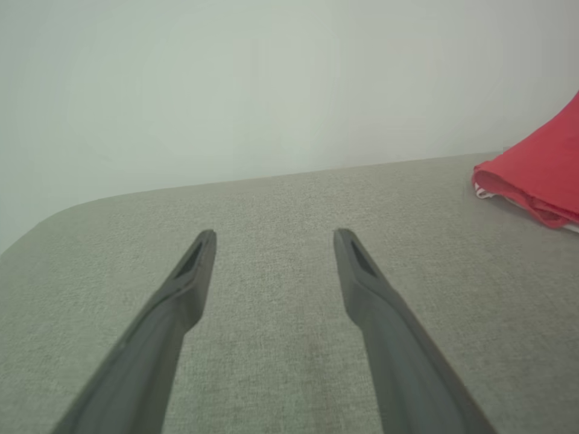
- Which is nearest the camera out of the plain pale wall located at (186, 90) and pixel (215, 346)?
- pixel (215, 346)
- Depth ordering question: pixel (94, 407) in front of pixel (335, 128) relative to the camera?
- yes
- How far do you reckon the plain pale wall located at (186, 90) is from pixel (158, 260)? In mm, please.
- about 348 mm
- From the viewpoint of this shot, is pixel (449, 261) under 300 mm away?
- yes
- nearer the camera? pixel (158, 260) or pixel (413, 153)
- pixel (158, 260)
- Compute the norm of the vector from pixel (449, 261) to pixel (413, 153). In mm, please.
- about 416 mm
